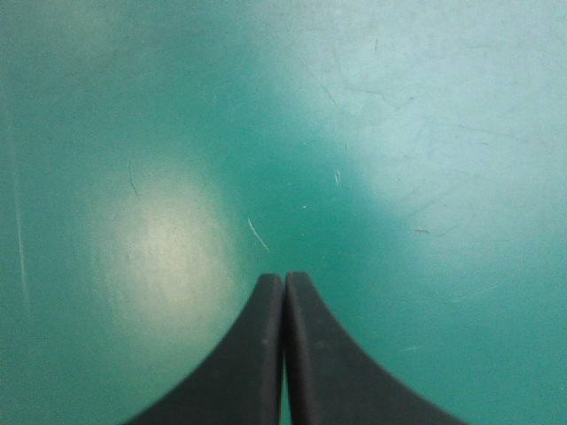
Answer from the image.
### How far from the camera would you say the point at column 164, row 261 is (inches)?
About 9.7 inches

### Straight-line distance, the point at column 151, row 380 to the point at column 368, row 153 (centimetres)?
About 17.7 centimetres

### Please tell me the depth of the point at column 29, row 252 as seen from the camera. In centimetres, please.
About 25.6 centimetres

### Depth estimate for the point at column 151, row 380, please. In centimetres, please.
About 25.2 centimetres

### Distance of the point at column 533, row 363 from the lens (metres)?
About 0.224 metres

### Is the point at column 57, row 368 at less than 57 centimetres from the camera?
Yep

